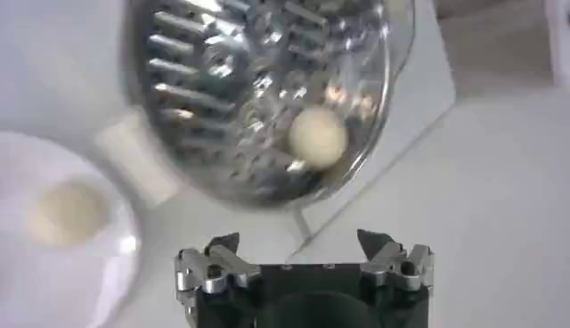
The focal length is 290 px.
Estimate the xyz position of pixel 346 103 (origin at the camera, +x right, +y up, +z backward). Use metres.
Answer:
(0.083, 0.089, -0.402)

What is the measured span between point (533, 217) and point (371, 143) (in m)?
0.273

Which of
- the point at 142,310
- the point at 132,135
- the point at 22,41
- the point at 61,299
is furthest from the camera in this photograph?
the point at 142,310

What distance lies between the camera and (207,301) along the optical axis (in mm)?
116

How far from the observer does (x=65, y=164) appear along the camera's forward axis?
1.200ft

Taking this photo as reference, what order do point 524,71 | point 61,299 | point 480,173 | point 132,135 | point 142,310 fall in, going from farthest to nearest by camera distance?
1. point 524,71
2. point 480,173
3. point 142,310
4. point 61,299
5. point 132,135

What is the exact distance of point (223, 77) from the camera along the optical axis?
32.5cm

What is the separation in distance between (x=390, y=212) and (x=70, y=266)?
0.531m

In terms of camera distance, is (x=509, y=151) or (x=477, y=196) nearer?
(x=477, y=196)

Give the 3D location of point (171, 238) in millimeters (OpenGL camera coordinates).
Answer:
(-185, -112, -463)

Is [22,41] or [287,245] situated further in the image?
[287,245]

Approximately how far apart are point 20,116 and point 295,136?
1.122 feet

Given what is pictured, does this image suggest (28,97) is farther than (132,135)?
Yes

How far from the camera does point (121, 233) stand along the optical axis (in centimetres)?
40.9

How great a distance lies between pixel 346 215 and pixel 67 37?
54.8 centimetres

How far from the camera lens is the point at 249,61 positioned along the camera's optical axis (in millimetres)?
338

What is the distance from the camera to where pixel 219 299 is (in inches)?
4.61

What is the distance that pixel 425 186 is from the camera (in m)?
0.580

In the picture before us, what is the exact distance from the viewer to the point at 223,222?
0.503 metres

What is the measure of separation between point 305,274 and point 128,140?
0.639ft

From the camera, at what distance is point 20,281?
1.224ft

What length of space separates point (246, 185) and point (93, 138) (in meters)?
0.233

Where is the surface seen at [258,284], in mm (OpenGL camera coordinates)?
(-12, -50, -125)
